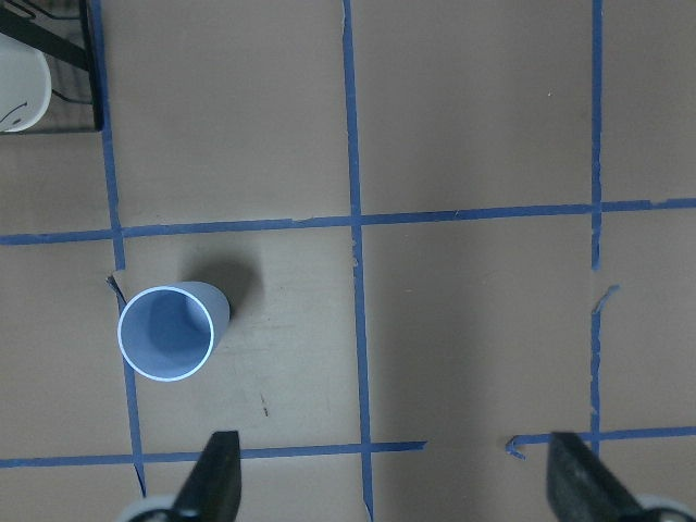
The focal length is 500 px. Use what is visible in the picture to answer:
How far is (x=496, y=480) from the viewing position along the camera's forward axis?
0.537 meters

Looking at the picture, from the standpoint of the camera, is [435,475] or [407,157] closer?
[407,157]

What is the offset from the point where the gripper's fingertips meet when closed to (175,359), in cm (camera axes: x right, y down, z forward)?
(-17.6, 3.3, 30.5)

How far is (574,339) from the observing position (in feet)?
1.707

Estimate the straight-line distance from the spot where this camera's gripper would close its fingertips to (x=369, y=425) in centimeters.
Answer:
38.8

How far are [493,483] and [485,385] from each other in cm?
10.9

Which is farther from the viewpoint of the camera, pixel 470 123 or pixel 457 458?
pixel 457 458

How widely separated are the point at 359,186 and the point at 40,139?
320mm

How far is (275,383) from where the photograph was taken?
52.6 cm

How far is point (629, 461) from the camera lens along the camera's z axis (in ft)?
1.753

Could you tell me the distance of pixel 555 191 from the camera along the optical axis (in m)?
0.504

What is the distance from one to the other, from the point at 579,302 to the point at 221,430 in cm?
40.2

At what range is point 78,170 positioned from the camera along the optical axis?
0.502 meters

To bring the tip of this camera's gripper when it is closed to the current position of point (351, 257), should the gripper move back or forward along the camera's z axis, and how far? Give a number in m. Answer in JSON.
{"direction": "forward", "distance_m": 0.351}

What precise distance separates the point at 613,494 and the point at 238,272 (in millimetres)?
440

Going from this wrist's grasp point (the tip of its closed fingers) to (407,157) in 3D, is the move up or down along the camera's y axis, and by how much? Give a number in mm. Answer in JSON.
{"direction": "up", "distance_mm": 161}

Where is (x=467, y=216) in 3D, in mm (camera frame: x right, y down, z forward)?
(115, -43, 507)

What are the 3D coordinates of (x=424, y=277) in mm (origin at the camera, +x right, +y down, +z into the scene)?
(73, 18, 514)

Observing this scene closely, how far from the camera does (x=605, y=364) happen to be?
0.523m

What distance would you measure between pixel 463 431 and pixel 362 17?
0.431m

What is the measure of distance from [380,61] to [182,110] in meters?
0.200

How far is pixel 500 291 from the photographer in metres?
0.515

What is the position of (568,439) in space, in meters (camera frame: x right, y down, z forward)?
(0.059, 0.049, 0.138)

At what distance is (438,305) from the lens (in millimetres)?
517
